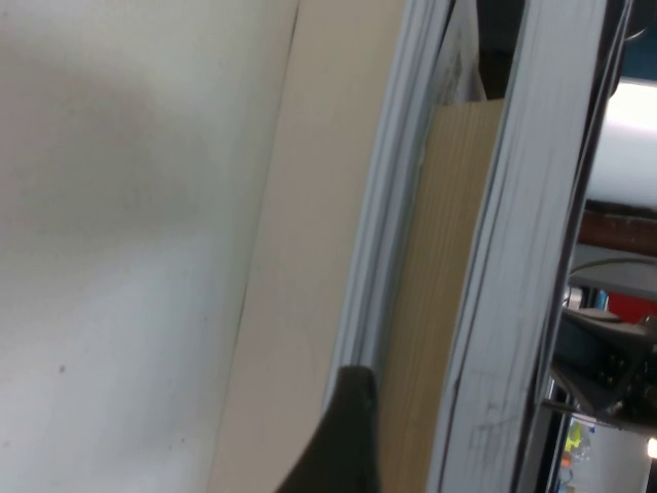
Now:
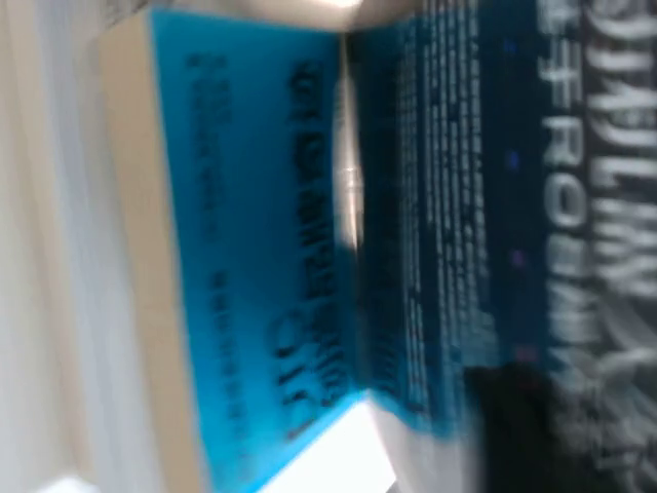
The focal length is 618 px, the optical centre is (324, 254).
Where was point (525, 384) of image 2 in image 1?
on the gripper
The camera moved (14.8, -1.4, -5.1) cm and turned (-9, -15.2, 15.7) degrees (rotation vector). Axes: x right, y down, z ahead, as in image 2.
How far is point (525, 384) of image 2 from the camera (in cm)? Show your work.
Match in image 1: it moves with the camera, so can't triangulate
Depth by eye ~ 10.2 cm
